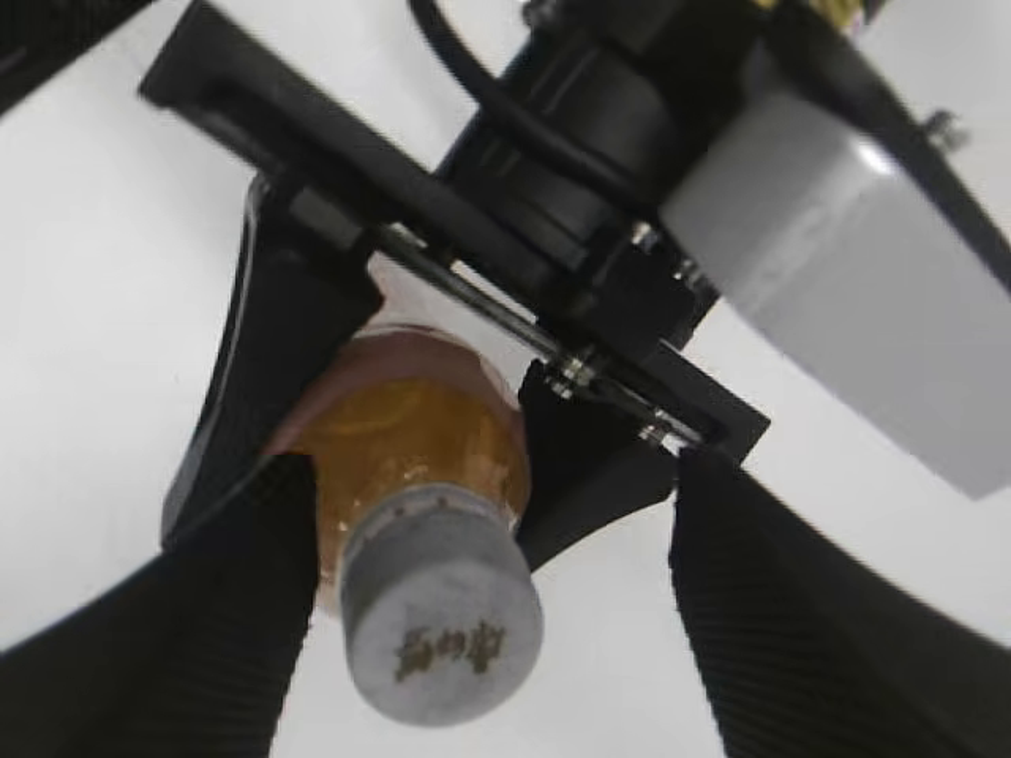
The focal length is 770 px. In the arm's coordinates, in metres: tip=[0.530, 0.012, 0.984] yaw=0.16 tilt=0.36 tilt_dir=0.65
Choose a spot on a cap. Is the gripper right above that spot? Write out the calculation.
Cap: pixel (443, 610)
Spot straight below the gripper: (502, 512)
Gap right in the image ~ -0.015 m
Gap up in the image ~ -0.004 m
Image right, in the arm's axes = (cos(yaw), sin(yaw)) = (cos(0.16), sin(0.16)) = (0.987, 0.159)
Image up, in the arm's axes = (-sin(yaw), cos(yaw)) = (-0.159, 0.987)
Move = gap right * image right + gap up * image up = -0.015 * (0.987, 0.159) + (-0.004) * (-0.159, 0.987) = (-0.014, -0.006) m
Target = tip + move = (0.530, 0.012) + (-0.014, -0.006) = (0.516, 0.006) m
Length of the move = sqrt((-0.014)**2 + (-0.006)**2) = 0.015 m
Lined up (within 0.02 m)? 0.015 < 0.02, so yes
